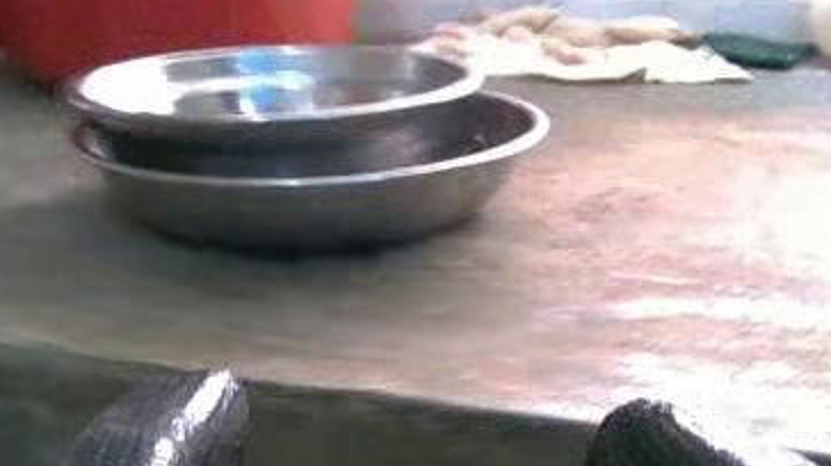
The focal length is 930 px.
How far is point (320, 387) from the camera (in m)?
0.22
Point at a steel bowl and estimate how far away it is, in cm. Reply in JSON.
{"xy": [190, 92], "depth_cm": 37.4}
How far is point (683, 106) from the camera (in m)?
0.50
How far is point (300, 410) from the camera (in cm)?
22.0
